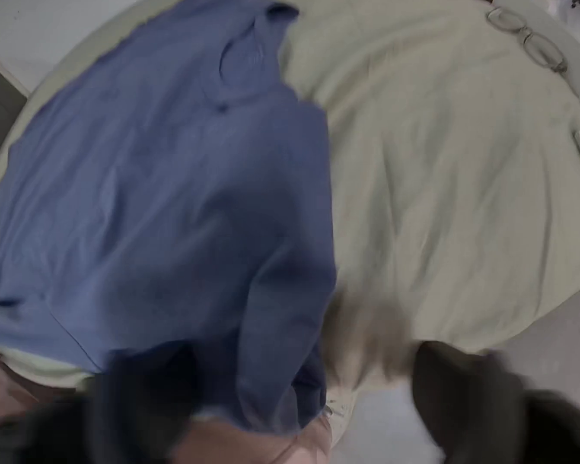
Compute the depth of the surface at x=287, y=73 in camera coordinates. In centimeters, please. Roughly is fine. Approximately 16 centimetres.
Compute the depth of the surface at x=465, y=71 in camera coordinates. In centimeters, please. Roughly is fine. Approximately 14 centimetres.
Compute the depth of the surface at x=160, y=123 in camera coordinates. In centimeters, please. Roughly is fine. Approximately 17 centimetres.
